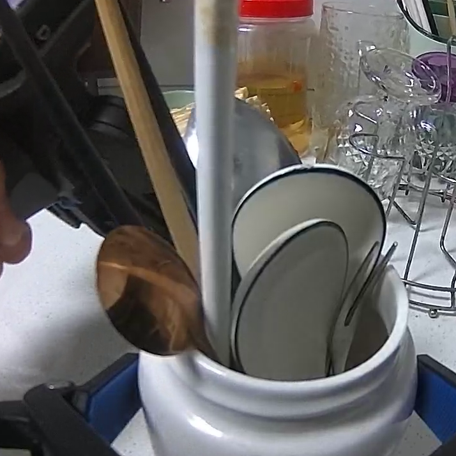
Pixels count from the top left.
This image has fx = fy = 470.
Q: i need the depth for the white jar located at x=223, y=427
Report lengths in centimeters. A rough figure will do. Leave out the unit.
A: 8
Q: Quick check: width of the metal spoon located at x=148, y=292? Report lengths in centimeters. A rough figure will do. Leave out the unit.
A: 2
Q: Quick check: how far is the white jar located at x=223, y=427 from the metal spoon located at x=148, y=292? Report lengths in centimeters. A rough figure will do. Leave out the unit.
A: 3
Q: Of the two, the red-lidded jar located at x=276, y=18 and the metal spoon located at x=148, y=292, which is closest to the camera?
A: metal spoon
